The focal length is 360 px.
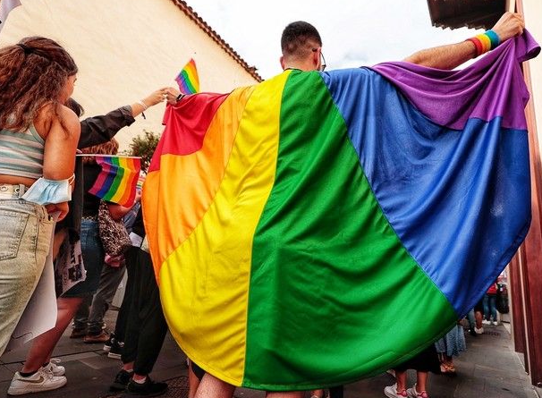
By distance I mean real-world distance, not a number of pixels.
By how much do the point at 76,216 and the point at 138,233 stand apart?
2.46 ft

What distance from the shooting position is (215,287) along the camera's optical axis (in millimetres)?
1469

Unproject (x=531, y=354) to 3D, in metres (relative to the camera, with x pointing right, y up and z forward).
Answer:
(2.37, -1.42, 3.26)

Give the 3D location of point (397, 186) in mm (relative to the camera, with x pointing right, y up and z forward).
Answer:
(567, 56, 1599)

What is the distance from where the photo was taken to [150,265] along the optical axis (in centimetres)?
264

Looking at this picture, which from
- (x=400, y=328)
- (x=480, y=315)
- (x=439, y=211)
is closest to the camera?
(x=400, y=328)

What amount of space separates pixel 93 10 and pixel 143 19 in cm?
127

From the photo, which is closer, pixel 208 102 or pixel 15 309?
pixel 15 309

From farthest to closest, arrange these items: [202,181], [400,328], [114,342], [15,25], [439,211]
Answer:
[15,25]
[114,342]
[202,181]
[439,211]
[400,328]

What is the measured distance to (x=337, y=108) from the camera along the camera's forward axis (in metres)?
1.67

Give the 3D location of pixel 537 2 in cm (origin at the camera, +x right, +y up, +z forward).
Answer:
(209, 154, 281)

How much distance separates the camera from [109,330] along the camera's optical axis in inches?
179

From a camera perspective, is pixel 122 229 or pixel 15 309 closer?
pixel 15 309

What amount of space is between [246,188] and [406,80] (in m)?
0.94

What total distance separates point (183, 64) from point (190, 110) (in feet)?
23.0

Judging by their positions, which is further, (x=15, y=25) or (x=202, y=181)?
(x=15, y=25)

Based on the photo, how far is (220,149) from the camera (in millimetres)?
1941

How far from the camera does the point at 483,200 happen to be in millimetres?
1495

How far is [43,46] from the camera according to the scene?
5.96 feet

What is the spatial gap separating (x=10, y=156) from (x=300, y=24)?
1.67 meters

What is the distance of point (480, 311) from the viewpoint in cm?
738

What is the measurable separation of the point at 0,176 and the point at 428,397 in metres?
3.53

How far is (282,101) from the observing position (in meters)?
1.67
